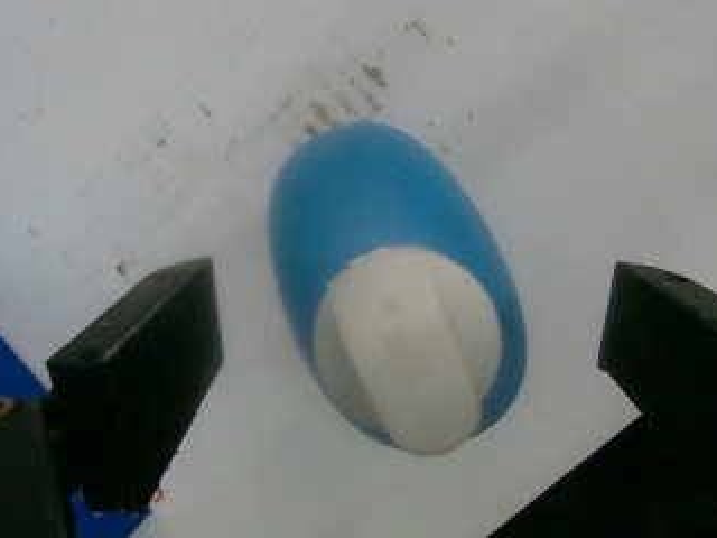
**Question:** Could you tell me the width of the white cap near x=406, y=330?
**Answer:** 3.1 cm

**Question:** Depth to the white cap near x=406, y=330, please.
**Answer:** 7.6 cm

